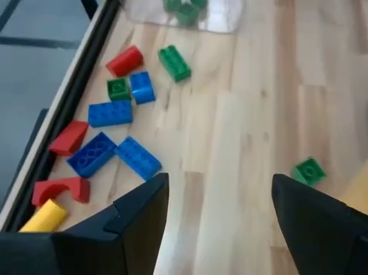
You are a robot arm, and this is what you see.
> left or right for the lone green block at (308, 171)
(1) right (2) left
1
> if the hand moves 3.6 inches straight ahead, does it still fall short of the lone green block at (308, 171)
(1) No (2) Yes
2
